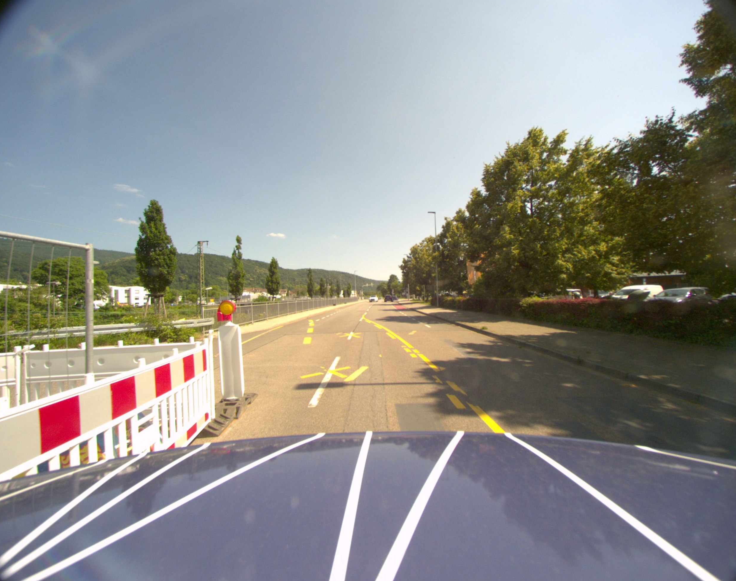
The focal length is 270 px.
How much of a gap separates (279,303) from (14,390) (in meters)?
22.8

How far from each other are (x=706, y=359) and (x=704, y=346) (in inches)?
23.8

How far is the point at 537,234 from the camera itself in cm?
1424

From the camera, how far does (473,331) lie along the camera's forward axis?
447 inches

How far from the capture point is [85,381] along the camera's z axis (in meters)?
3.11

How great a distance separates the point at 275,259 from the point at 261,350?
1942 cm

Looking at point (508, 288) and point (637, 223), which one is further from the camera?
point (508, 288)

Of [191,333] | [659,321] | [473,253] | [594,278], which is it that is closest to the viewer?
[659,321]

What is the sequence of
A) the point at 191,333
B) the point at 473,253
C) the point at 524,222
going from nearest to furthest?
the point at 191,333 → the point at 524,222 → the point at 473,253

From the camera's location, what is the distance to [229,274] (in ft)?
63.0

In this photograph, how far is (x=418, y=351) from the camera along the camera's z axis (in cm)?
800

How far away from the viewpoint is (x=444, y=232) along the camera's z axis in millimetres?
29434

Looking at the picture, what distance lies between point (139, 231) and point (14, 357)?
20.9ft

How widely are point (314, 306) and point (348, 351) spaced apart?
26358 millimetres

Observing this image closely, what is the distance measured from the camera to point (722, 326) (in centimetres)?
570

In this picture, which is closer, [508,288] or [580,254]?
[580,254]

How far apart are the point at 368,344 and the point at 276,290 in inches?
748

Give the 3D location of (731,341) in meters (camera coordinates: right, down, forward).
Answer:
(7.59, 1.08, 5.57)

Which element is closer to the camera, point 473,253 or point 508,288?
point 473,253

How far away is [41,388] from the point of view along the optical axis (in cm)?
310

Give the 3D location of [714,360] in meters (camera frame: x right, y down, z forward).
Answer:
(7.26, 1.47, 5.57)

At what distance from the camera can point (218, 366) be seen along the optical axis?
376 centimetres

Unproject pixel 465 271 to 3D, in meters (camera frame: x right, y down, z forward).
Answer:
(10.01, -1.91, 27.93)
